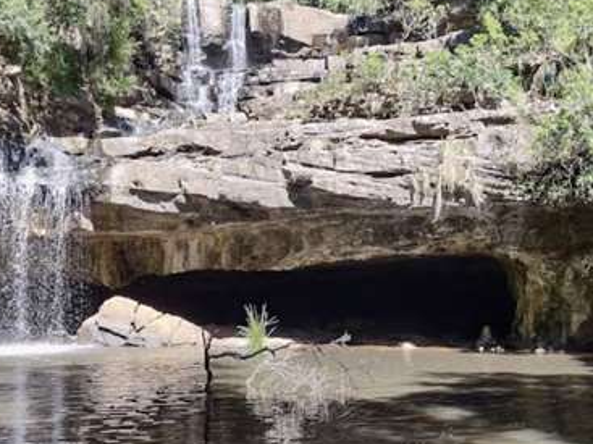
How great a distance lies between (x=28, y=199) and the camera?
64.8 ft

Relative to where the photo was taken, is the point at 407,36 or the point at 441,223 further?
the point at 407,36

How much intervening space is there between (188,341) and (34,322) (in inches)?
150

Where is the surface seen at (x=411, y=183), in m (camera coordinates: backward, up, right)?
(-18.10, 0.72, 2.14)

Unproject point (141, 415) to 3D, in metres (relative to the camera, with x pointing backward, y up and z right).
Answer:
(-10.49, -2.10, -1.68)

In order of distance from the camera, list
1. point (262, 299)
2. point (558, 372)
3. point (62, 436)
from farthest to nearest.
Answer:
point (262, 299) → point (558, 372) → point (62, 436)

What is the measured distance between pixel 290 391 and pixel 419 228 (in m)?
8.26

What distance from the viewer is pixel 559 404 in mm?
11030

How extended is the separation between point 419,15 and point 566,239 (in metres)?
11.8

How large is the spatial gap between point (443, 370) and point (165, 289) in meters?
11.6

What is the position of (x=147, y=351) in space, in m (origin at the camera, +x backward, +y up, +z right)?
(-19.56, -2.61, -3.00)

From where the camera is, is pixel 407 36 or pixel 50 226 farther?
pixel 407 36

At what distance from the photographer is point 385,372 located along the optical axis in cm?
1500

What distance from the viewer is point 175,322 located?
21.6 metres

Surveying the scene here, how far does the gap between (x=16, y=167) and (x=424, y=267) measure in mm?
10127

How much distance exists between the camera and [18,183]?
1966 centimetres

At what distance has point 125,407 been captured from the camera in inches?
438

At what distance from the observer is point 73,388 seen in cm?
1306

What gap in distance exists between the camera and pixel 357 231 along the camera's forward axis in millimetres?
20162

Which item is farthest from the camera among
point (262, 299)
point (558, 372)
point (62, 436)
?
point (262, 299)

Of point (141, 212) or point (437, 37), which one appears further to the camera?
point (437, 37)

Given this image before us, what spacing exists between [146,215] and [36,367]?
4615 mm

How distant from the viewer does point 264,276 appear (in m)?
25.0
